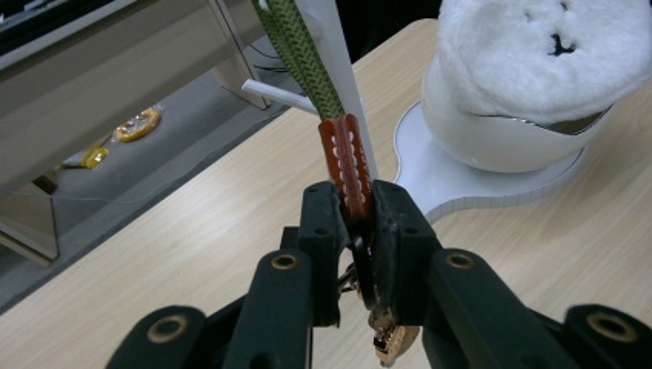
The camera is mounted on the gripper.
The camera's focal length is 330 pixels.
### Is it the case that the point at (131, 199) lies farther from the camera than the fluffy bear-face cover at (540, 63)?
yes

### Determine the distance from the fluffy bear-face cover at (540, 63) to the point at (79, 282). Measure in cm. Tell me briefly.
Straight line: 45.3 cm.

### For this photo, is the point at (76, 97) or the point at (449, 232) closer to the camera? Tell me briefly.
The point at (449, 232) sits closer.

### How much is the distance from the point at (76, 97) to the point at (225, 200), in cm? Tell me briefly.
Best guess: 93.9 cm.

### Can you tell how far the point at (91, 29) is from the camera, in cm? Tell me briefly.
94.5 cm, roughly.

